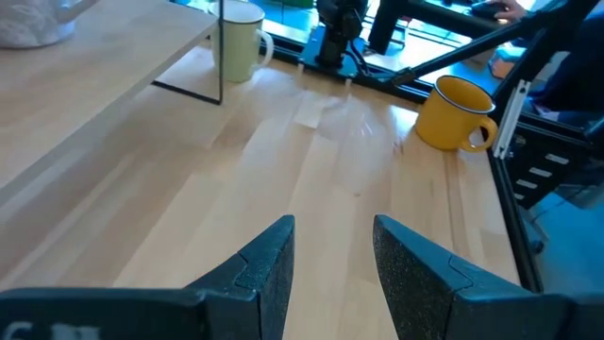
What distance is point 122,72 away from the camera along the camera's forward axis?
307mm

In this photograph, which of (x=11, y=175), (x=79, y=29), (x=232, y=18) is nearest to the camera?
(x=11, y=175)

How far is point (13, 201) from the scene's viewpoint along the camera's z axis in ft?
1.16

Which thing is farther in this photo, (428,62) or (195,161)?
(428,62)

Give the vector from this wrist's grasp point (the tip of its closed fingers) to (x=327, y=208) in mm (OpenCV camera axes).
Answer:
(22, 31, 325)

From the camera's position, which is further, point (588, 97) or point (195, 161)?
point (588, 97)

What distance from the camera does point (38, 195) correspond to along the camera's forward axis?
0.36 m

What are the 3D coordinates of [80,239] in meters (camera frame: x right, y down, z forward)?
(-0.252, 0.074, 0.340)

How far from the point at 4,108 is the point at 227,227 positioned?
23.6 centimetres

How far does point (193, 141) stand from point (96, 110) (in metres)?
0.21

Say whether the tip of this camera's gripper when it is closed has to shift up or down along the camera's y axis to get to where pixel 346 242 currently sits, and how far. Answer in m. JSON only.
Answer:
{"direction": "down", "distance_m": 0.072}

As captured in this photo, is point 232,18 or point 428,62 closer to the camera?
point 232,18

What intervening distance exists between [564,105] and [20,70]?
1.62 metres

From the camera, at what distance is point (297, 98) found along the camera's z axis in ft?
1.96

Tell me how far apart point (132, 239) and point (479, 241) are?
1.537 feet

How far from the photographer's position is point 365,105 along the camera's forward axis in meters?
0.63

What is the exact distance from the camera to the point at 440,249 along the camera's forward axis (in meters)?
0.08

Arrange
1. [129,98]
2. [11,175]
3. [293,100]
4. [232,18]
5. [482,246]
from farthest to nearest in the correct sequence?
[293,100], [232,18], [482,246], [129,98], [11,175]

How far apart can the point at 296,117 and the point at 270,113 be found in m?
0.05

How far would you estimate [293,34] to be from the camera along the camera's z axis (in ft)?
2.42

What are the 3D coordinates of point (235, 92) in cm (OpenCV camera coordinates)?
(-13.0, -15.2, 57.4)

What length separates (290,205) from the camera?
0.42m

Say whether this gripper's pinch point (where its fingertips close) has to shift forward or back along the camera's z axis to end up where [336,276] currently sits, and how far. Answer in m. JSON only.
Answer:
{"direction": "forward", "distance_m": 0.259}

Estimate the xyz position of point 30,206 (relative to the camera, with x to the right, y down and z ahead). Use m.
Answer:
(-0.321, 0.039, 0.354)

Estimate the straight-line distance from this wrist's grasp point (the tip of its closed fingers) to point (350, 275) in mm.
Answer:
287

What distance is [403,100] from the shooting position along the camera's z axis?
673 millimetres

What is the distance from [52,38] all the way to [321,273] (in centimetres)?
38.5
